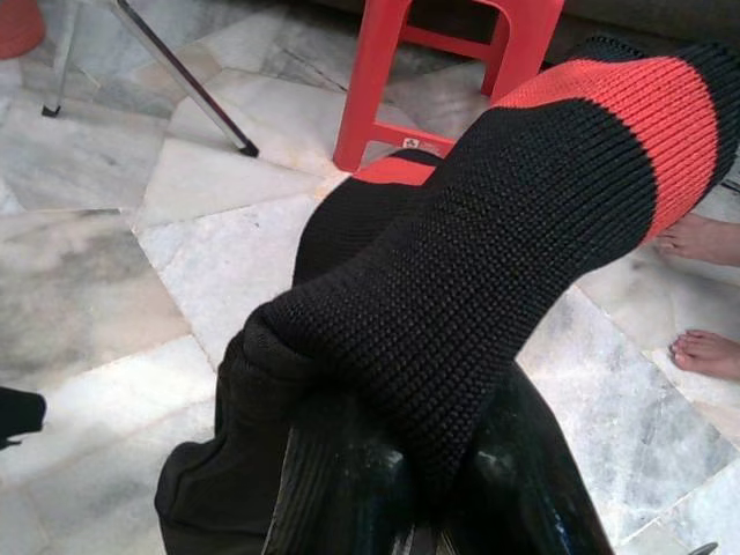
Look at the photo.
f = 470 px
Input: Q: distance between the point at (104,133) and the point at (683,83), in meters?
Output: I'd say 1.082 meters.
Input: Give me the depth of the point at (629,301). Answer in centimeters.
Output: Somewhere near 91.3 centimeters.
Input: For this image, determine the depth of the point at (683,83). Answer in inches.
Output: Around 2.6 inches.
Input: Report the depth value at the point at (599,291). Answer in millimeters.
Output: About 909 millimeters.
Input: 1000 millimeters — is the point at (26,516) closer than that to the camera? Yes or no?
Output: yes
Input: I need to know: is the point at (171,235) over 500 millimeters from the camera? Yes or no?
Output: yes
